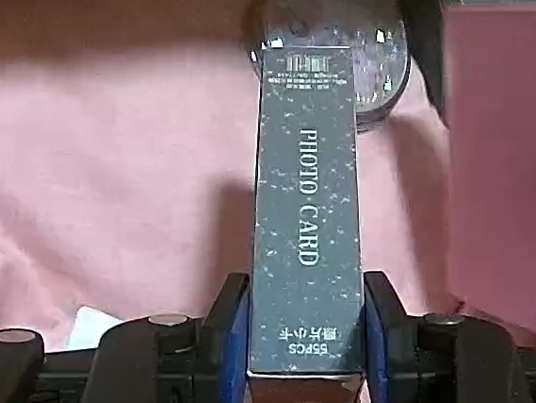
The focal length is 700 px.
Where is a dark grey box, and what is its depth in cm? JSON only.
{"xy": [304, 286], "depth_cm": 13.7}
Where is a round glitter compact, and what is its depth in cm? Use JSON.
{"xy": [315, 1], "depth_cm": 28.0}
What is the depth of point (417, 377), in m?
0.10
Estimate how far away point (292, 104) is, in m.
0.16
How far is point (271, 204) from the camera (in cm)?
14.8
